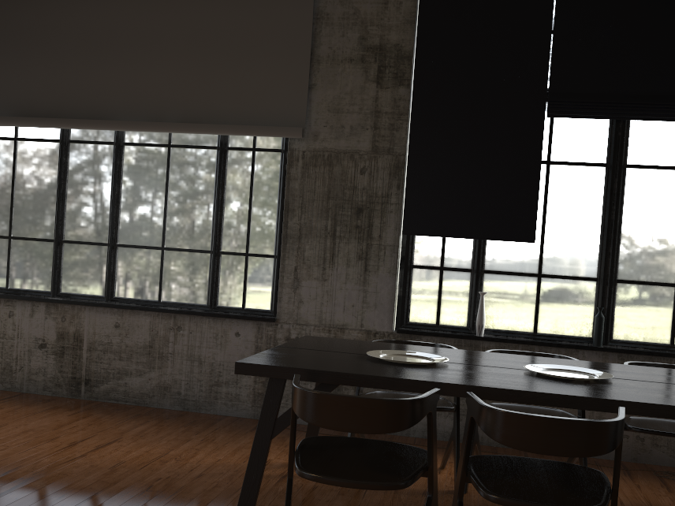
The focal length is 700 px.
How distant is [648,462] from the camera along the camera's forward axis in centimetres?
605

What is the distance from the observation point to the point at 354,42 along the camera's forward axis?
6.67 metres

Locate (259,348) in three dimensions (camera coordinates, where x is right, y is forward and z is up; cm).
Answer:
(-75, 679, -93)

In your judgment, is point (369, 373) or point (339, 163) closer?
point (369, 373)

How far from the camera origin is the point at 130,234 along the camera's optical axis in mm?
7195

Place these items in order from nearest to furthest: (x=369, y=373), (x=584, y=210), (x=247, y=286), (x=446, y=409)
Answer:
1. (x=369, y=373)
2. (x=446, y=409)
3. (x=584, y=210)
4. (x=247, y=286)

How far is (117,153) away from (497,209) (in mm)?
3845

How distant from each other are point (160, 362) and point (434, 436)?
164 inches

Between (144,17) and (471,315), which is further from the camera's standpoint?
(144,17)

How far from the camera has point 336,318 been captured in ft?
21.8

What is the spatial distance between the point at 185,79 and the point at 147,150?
818mm

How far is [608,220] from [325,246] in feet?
8.52

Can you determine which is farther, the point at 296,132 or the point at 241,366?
the point at 296,132

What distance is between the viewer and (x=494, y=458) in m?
3.69

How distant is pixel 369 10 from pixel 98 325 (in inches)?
161

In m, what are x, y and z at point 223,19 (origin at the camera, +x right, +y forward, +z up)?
(-1.10, 6.89, 2.26)

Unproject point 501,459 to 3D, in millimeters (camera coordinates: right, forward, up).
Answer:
(875, 3679, -1102)

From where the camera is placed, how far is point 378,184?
659 cm

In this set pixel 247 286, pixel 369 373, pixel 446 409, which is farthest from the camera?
pixel 247 286

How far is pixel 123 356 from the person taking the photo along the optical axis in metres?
7.07

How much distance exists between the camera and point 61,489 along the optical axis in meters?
4.49

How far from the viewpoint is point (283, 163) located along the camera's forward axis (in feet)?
22.5

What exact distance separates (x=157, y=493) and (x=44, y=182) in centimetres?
413
